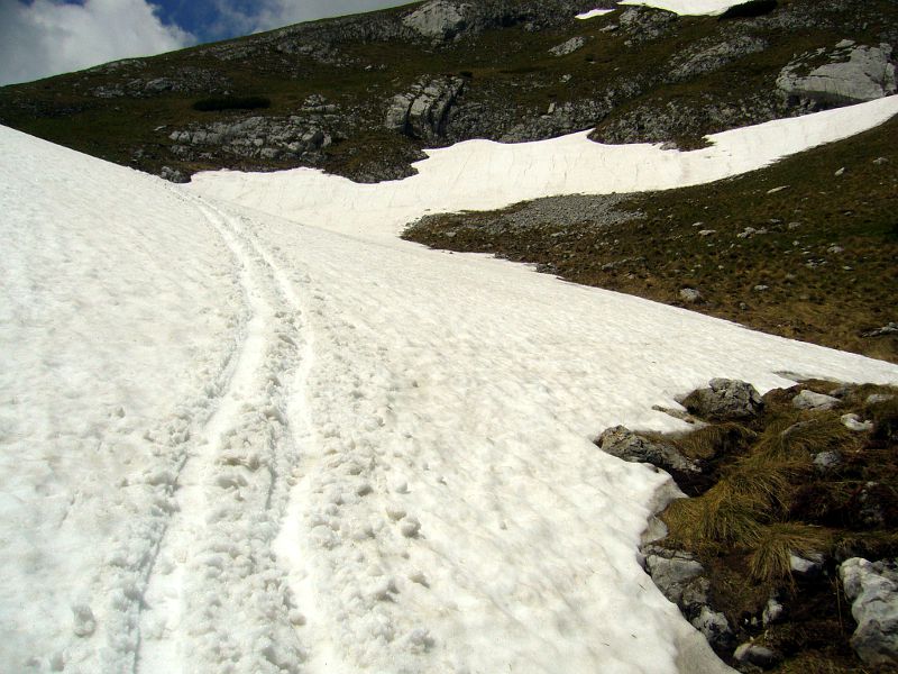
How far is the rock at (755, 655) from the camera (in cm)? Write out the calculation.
Edges: (734, 651), (777, 661)
Real span ~ 21.5 cm
Span in pixels = sqrt((777 - 734)**2 + (661 - 651)**2) = 44 px
Focal length ~ 910 px
Depth = focal length * real span / span in pixels = 910 * 21.5 / 44 = 444.7 cm
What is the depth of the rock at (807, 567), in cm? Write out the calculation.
Edges: (789, 565), (824, 565)
Real span ~ 22.1 cm
Span in pixels = 824 - 789 = 35 px
Depth = focal length * real span / span in pixels = 910 * 22.1 / 35 = 574.6 cm
